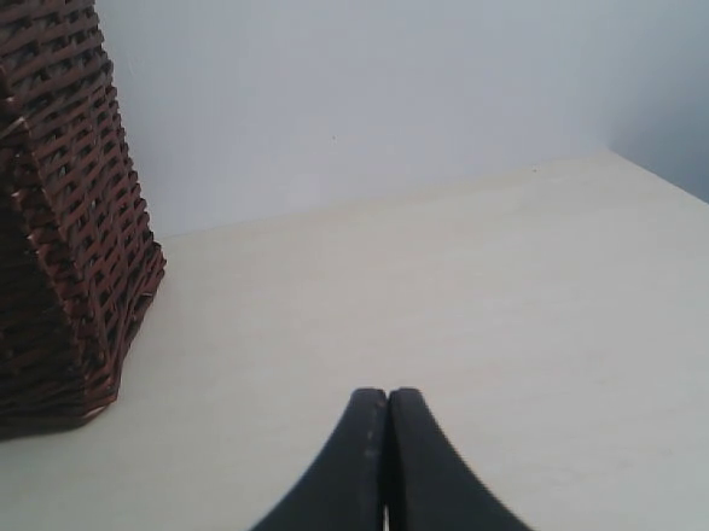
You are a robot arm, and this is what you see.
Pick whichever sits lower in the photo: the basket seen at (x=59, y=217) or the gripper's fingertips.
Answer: The gripper's fingertips.
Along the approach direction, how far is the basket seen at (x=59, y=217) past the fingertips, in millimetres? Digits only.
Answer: 246
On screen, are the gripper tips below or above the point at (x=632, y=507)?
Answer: Above.
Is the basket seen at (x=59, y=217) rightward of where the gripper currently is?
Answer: Nope.
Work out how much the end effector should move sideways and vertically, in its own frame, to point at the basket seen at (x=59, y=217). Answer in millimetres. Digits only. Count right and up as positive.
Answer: (-190, -24)
